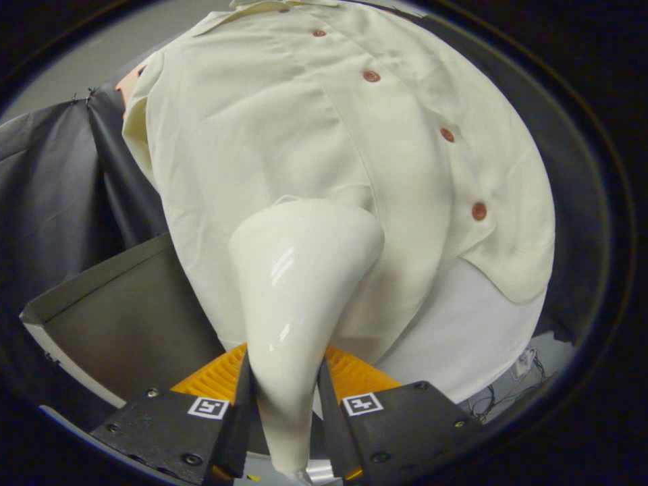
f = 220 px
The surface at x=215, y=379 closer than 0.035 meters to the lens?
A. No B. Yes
A. No
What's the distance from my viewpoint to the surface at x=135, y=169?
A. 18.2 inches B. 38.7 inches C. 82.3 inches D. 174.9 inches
A. 18.2 inches
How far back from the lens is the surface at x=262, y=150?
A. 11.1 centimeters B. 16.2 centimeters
B. 16.2 centimeters
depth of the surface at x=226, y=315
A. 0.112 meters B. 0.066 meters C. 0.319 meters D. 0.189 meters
D. 0.189 meters
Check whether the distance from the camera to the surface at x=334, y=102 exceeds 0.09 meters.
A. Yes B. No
A. Yes
